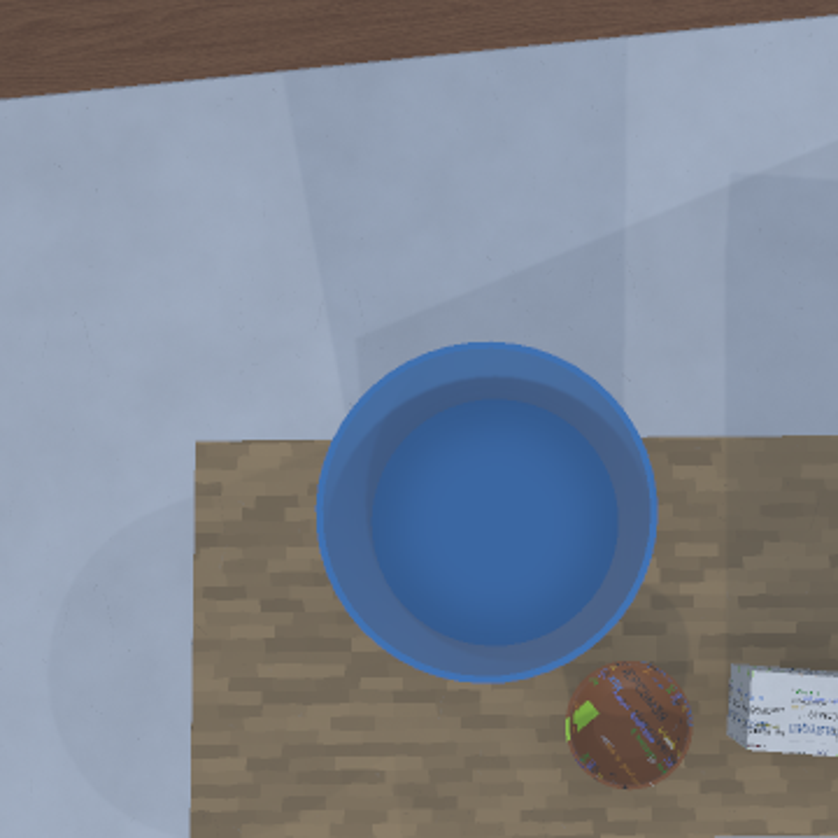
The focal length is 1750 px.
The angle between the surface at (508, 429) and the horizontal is 0°.
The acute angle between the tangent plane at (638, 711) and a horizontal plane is 0°.
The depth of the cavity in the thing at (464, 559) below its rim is 12.9 centimeters.
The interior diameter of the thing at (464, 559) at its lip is 19.2 centimeters.
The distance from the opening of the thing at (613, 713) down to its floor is 2.0 centimeters.
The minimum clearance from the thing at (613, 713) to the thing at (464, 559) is 2.9 centimeters.
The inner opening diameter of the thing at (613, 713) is 7.7 centimeters.
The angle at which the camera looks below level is 82°.
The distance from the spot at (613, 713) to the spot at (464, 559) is 14.0 centimeters.
